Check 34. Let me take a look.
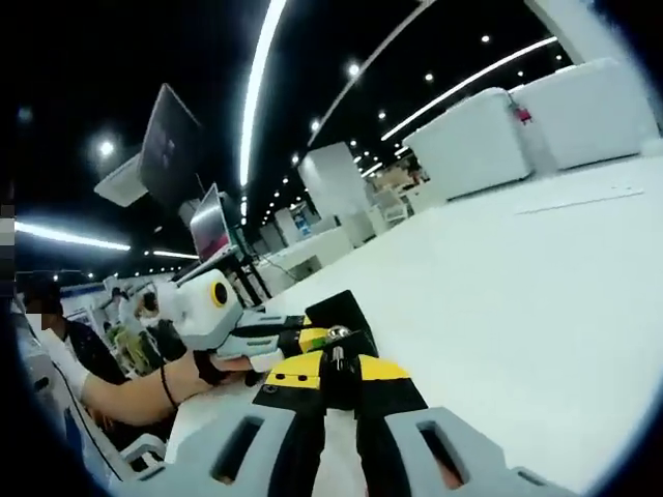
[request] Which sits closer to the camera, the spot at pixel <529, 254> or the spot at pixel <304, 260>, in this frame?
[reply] spot at pixel <529, 254>
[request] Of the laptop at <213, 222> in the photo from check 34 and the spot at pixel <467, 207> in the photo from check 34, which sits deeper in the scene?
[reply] laptop at <213, 222> in the photo from check 34
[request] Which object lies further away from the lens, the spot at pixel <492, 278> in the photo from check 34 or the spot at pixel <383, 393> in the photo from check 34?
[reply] spot at pixel <492, 278> in the photo from check 34
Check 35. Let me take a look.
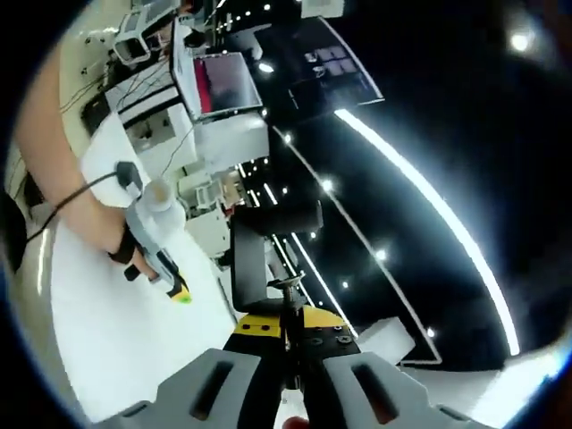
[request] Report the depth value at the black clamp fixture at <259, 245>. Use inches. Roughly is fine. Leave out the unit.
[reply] 5
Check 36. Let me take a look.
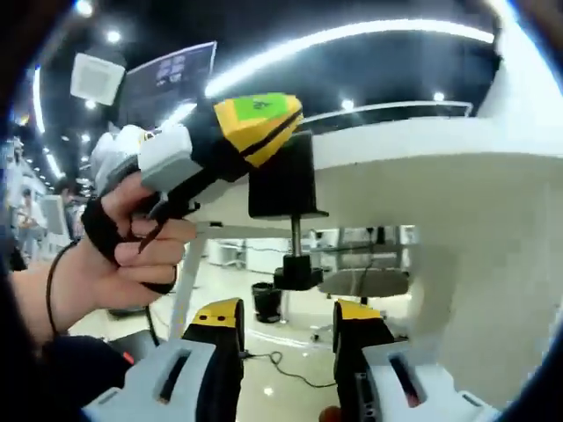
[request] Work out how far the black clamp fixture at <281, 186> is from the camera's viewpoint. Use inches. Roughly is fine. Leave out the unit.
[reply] 5
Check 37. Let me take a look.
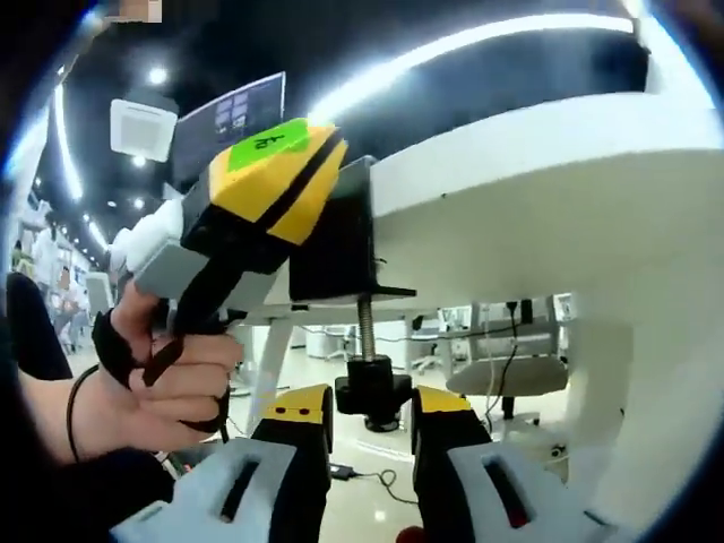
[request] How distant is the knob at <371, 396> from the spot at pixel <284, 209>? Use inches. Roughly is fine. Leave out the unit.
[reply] 3
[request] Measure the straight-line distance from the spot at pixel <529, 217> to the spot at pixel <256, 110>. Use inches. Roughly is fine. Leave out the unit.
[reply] 39
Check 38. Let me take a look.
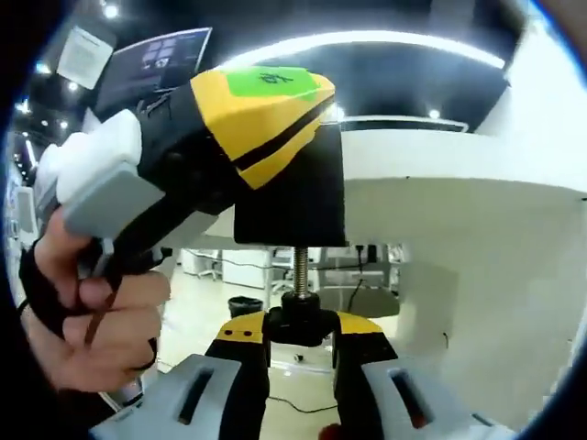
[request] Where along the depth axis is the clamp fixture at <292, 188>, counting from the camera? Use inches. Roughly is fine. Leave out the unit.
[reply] 3
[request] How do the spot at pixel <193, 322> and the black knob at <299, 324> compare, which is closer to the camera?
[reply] black knob at <299, 324>
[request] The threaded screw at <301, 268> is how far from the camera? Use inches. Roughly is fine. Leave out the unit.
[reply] 4
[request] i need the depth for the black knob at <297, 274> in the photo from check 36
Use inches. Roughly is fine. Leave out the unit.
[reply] 5
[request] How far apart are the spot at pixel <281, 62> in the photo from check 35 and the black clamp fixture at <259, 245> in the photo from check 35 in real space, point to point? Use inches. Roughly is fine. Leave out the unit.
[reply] 31
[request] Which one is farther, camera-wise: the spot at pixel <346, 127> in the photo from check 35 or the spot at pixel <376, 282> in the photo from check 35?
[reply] spot at pixel <376, 282> in the photo from check 35
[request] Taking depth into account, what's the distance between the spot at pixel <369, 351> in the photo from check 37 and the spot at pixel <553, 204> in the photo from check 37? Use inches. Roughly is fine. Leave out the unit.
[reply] 4
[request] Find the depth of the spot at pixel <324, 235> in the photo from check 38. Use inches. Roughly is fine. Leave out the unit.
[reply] 3
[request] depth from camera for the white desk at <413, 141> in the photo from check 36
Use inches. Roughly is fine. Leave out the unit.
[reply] 3
